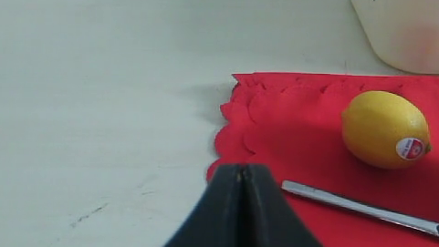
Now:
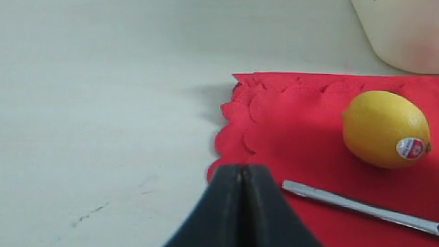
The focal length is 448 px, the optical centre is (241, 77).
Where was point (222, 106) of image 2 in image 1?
[221, 106]
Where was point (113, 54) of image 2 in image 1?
[113, 54]
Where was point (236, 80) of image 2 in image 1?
[236, 80]
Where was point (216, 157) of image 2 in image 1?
[216, 157]
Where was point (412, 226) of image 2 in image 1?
[411, 226]
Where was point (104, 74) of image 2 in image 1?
[104, 74]
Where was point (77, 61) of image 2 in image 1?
[76, 61]
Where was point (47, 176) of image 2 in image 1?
[47, 176]
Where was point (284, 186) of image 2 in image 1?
[283, 186]
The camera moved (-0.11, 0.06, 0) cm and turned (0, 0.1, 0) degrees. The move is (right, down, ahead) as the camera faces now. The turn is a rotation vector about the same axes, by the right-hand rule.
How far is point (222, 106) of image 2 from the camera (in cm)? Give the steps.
Same point in image 1: (221, 106)
Lens distortion: small
Corrected for the turn = (221, 106) rotated by (0, -0.1, 0) degrees = (220, 106)
Disparity in x = 220 - 222 = -2 px, too small to triangulate
Depth by eye: about 42.5 cm
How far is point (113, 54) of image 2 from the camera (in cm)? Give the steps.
Same point in image 1: (113, 54)
Lens distortion: small
Corrected for the turn = (113, 54) rotated by (0, -0.1, 0) degrees = (112, 54)
Disparity in x = 112 - 113 = -1 px, too small to triangulate
Depth by eye: about 50.7 cm
